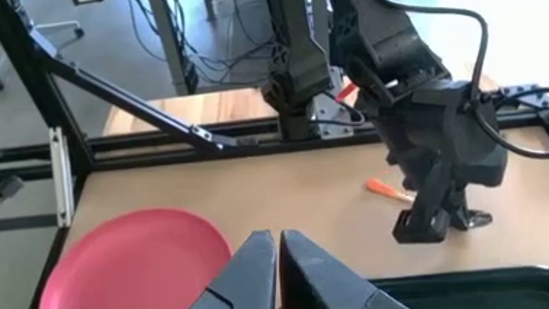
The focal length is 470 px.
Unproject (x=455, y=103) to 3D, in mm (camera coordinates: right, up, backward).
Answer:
(158, 44, -432)

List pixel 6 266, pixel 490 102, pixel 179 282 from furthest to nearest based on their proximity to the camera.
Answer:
pixel 6 266, pixel 179 282, pixel 490 102

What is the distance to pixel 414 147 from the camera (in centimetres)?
50.6

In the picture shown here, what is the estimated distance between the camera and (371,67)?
0.468m

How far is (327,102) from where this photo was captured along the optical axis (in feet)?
2.746

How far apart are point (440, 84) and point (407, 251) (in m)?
0.266

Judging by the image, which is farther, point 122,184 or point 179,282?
point 122,184

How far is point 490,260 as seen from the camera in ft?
2.027

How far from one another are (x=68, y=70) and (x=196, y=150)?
0.252 metres

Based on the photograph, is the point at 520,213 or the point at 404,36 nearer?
the point at 404,36

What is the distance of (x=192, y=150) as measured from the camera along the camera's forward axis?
2.776 feet

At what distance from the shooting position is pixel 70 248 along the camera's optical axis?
0.655 m

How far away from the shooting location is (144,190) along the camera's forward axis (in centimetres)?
79.8

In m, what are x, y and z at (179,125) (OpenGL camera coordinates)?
(-0.160, 0.048, -0.790)

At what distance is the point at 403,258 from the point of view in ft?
2.087

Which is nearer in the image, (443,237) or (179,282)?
(443,237)

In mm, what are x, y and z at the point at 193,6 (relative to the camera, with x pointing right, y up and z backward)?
(-545, 989, -3193)

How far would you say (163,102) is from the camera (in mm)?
973

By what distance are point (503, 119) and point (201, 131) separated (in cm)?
50.0

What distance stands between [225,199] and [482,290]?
387 millimetres

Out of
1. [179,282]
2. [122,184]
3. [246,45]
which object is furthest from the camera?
[246,45]

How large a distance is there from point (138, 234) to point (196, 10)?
105.36 inches

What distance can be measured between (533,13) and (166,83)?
221.0 centimetres
